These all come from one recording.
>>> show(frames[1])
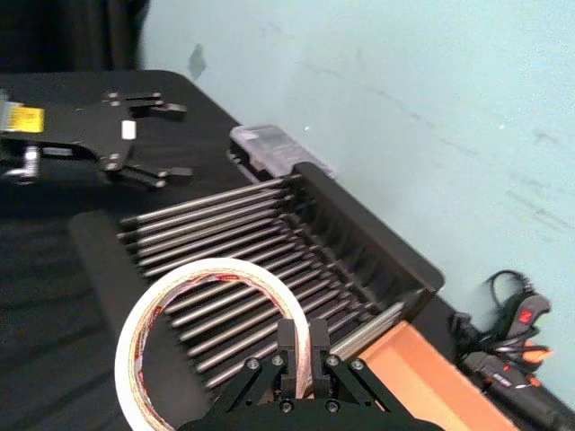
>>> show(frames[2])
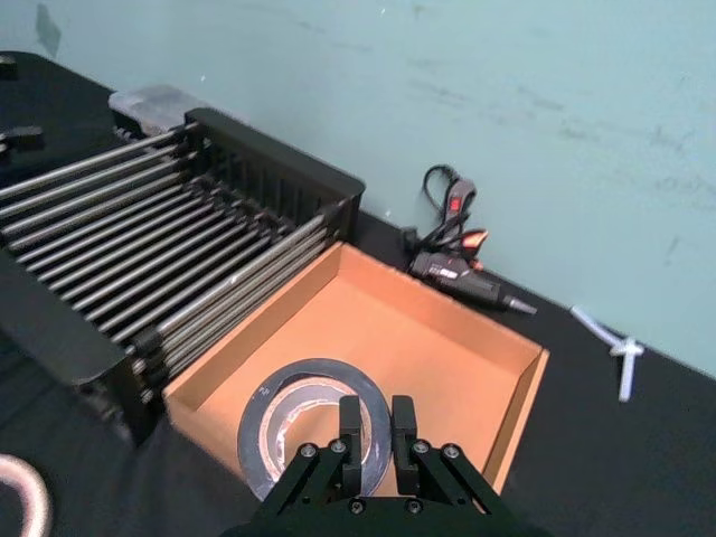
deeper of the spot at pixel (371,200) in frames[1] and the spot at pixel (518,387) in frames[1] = the spot at pixel (371,200) in frames[1]
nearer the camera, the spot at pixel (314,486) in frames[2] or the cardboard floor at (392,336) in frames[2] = the spot at pixel (314,486) in frames[2]
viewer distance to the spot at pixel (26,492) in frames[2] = 24.7 cm
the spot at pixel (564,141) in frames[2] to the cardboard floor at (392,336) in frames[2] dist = 21.7 cm
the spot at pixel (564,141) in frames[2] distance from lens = 36.2 cm
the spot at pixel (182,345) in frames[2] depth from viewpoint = 28.4 cm
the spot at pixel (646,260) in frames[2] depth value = 37.5 cm
